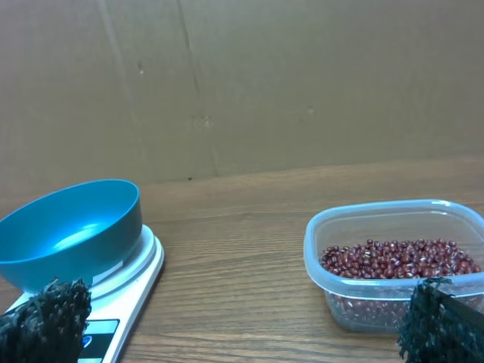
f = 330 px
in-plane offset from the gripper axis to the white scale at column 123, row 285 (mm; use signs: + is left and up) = +141, -182
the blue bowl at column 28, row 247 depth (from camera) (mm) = 394
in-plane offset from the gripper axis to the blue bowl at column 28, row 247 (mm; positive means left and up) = +272, -167
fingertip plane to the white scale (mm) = 203
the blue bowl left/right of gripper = left
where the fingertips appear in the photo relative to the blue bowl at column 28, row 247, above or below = below
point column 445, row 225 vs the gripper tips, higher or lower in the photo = higher
